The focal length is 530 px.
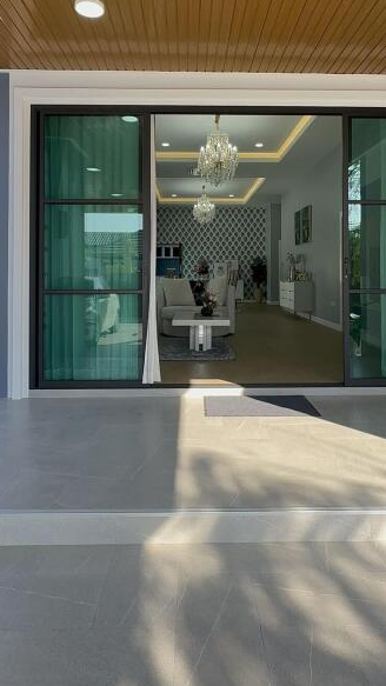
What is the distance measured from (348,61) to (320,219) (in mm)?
5850

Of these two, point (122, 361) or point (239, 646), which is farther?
point (122, 361)

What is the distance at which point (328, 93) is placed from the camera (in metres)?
4.08

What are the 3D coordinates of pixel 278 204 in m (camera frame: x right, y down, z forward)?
(2.25, -3.67, 13.46)

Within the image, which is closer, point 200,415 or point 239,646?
point 239,646

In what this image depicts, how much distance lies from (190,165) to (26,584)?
864 centimetres

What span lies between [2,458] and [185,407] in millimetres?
1456

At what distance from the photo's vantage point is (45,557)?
7.82ft

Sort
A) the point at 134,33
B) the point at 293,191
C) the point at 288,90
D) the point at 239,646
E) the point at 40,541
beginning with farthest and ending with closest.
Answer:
the point at 293,191 > the point at 288,90 > the point at 134,33 > the point at 40,541 > the point at 239,646

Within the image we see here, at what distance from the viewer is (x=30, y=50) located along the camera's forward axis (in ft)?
11.9

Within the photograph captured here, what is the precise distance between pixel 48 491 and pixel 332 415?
206cm

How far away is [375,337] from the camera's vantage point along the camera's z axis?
448cm

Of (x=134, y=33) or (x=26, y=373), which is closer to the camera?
(x=134, y=33)

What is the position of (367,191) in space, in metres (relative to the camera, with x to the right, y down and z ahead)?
(1.51, -1.31, 4.37)

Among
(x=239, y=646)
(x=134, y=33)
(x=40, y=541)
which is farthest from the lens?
(x=134, y=33)

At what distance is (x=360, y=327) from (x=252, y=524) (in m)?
2.51

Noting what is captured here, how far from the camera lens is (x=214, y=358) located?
19.8ft

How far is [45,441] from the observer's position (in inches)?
133

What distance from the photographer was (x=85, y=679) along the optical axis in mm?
1701

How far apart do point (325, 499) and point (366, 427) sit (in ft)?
3.76

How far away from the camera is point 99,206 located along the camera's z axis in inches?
173

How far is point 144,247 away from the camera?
14.5 feet

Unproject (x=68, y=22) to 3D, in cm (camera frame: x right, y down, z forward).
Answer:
(-82, -209, 320)
